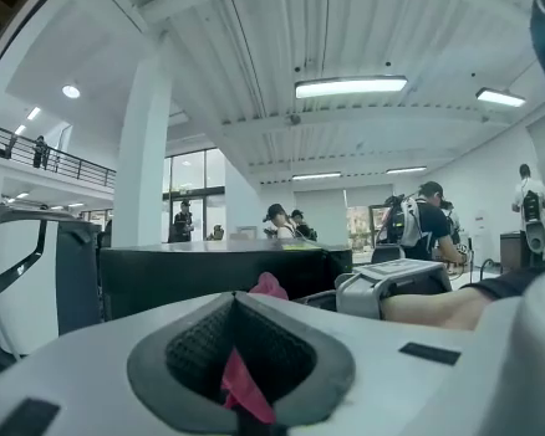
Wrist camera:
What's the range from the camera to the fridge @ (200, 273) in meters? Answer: Seen from the camera, the fridge @ (200, 273) lies at a depth of 0.233 m.
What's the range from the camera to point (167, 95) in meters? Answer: Seen from the camera, point (167, 95) lies at a depth of 1.121 m.
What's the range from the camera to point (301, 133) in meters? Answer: Seen from the camera, point (301, 133) lies at a depth of 3.163 m.
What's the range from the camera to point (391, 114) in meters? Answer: Seen from the camera, point (391, 114) lies at a depth of 2.465 m.
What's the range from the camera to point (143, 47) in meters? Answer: Seen from the camera, point (143, 47) lies at a depth of 0.877 m.
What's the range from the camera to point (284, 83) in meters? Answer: Seen from the camera, point (284, 83) lies at a depth of 1.914 m.
